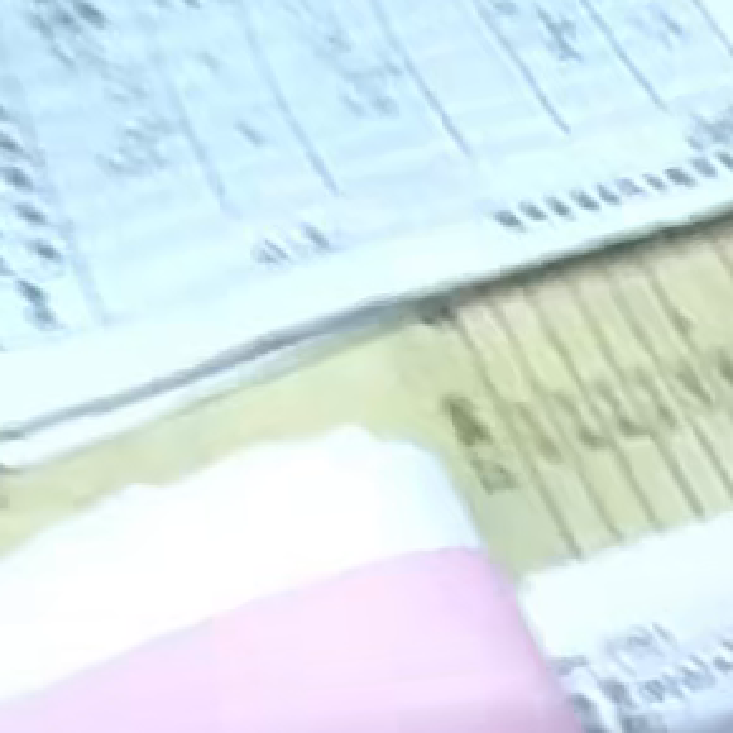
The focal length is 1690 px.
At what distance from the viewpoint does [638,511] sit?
0.759 feet

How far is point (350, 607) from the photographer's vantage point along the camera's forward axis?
0.19 m

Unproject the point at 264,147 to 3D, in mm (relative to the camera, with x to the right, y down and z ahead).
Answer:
(-15, -32, 252)

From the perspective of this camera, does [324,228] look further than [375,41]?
No

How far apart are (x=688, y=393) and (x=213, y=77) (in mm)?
87

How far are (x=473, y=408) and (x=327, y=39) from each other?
2.65 inches

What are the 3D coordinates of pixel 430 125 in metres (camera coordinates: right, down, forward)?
(0.010, -0.036, 0.256)

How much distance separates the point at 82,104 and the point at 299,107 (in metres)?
0.03

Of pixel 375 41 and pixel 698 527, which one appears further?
pixel 375 41

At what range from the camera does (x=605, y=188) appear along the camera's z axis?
24.9cm

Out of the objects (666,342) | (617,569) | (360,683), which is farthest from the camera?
(666,342)

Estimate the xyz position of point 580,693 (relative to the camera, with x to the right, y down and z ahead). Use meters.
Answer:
(0.026, 0.040, 0.206)

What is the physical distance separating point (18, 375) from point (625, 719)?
9.1 cm

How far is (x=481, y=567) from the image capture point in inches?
7.97

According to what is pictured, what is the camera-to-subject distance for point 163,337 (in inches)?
9.12

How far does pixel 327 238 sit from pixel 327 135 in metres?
0.02

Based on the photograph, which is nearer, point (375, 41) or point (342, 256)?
point (342, 256)

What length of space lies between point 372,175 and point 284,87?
0.90 inches

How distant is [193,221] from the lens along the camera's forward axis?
243mm

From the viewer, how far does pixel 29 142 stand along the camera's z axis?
0.25 metres

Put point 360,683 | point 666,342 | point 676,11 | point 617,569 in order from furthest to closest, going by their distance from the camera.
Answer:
point 676,11, point 666,342, point 617,569, point 360,683

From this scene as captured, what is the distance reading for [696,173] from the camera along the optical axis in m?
0.25

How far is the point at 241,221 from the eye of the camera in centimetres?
24.3
